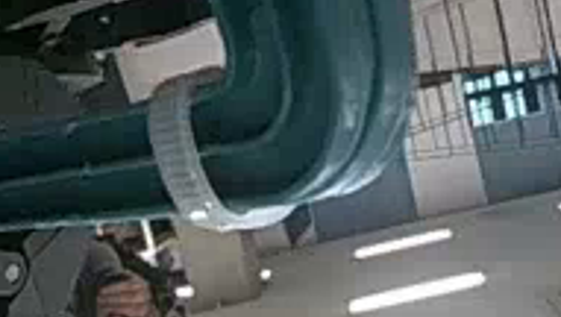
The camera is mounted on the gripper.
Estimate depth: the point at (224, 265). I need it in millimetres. ~6977 mm
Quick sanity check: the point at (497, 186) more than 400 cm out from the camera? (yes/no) yes
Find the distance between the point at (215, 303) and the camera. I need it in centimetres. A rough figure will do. ~705 cm
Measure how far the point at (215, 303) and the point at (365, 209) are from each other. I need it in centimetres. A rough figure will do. ~238 cm
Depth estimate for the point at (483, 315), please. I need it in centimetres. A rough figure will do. ~458 cm
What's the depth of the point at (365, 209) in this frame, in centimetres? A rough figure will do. ~829 cm
